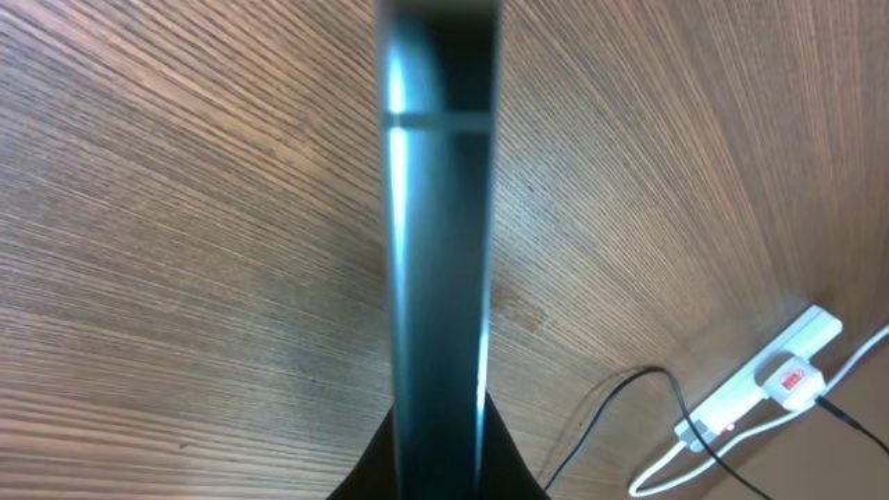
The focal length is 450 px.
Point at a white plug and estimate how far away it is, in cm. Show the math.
Pixel: (795, 382)
Edge pixels: (778, 367), (813, 402)
Size in the image = sqrt((813 - 778)**2 + (402 - 367)**2) = 49 px
True size ~ 4.8 cm
Distance = focal length * true size / size in the image = 450 * 4.8 / 49 = 44.1 cm
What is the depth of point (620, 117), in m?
0.22
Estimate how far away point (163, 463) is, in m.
0.21
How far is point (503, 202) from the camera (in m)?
0.21
